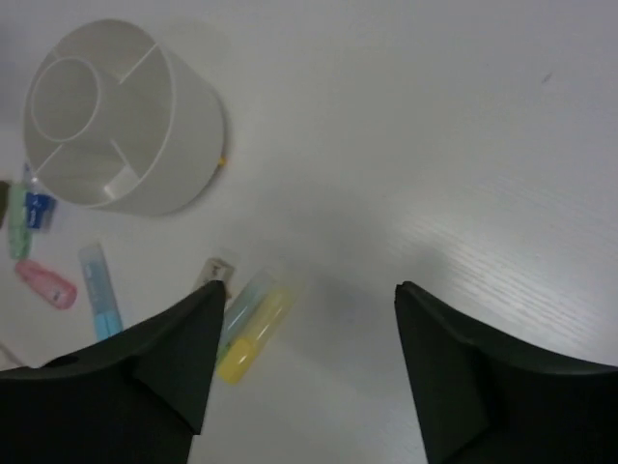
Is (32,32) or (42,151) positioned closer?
(42,151)

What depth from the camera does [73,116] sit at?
0.957 feet

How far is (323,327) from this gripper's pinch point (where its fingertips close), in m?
0.185

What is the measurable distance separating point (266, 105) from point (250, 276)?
0.158 metres

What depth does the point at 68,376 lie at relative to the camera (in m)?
0.061

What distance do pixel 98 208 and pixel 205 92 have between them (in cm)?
12.8

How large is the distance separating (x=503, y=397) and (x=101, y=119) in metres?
0.290

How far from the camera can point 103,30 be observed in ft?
0.991

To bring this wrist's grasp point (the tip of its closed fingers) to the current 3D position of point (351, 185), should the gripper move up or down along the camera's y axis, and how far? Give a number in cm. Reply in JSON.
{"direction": "up", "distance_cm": 6.5}

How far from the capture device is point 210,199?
1.190ft

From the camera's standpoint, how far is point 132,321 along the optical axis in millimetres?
380

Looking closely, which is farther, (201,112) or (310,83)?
(310,83)

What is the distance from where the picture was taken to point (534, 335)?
0.280 m

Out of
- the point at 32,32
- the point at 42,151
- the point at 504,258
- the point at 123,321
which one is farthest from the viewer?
the point at 32,32

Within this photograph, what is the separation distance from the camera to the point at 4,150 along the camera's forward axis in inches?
17.42

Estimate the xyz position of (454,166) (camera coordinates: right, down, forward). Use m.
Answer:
(0.111, -0.056, 0.303)

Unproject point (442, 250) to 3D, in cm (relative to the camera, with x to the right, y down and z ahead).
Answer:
(10.1, 1.1, 30.2)

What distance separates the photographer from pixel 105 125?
0.880 ft

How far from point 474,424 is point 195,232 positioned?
0.325m

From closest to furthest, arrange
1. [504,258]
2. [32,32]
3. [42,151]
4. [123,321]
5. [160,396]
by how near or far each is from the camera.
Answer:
[160,396], [504,258], [42,151], [123,321], [32,32]

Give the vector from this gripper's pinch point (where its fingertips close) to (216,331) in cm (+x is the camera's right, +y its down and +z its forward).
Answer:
(-3.4, 1.3, -0.9)

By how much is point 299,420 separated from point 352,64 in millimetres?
313

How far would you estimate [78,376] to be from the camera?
0.061 meters

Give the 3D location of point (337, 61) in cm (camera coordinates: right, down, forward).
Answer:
(1.9, -15.5, 33.5)

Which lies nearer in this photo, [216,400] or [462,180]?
[462,180]

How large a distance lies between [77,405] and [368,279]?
27.2cm

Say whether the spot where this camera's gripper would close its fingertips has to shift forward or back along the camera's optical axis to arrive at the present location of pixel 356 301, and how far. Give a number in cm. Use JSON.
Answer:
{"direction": "forward", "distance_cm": 17.0}
